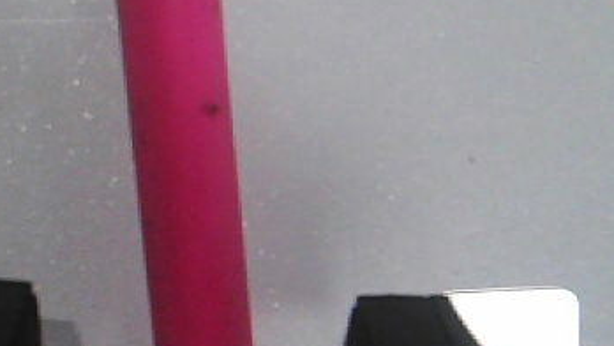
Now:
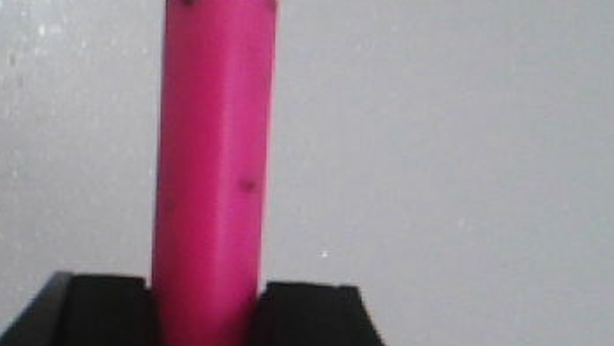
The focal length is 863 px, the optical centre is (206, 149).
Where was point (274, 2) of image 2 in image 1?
moved
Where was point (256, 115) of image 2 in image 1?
moved
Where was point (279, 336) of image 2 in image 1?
on the gripper
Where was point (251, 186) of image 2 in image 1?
moved
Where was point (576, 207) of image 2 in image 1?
out of view
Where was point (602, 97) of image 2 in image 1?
out of view
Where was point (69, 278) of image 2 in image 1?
on the gripper
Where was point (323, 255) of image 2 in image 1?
out of view
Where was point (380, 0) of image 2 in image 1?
out of view
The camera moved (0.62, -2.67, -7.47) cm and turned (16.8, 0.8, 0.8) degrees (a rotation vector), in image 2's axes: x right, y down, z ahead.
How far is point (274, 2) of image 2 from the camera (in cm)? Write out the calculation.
Same point in image 1: it moved, so can't triangulate
Estimated depth ≈ 11.3 cm
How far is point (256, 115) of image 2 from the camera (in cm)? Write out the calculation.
Same point in image 1: it moved, so can't triangulate
Estimated depth ≈ 11.1 cm
